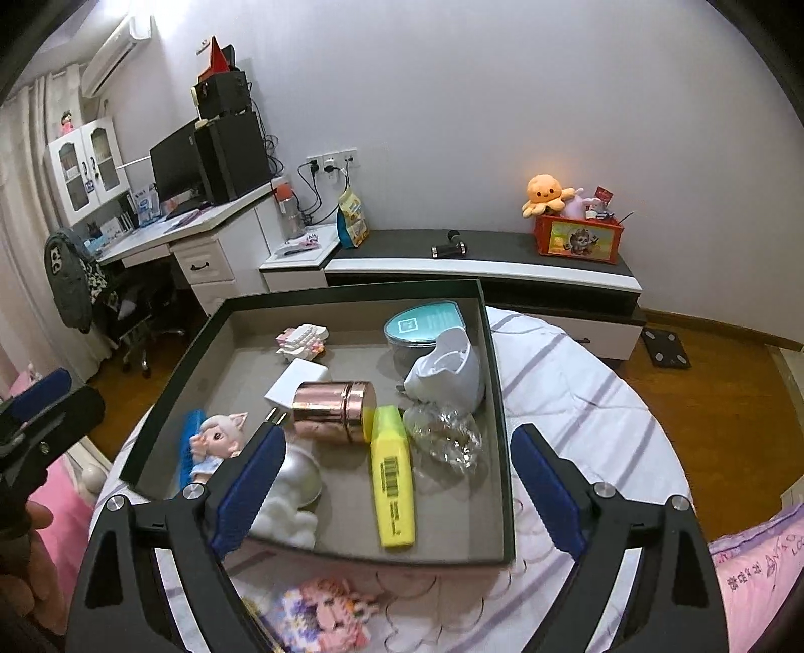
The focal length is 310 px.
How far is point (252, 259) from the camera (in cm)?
112.5
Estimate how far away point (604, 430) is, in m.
0.197
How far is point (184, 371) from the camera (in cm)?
24.7
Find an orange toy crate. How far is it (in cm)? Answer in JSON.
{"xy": [559, 236], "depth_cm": 94.2}
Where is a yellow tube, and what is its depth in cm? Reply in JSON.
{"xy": [392, 477], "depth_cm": 18.7}
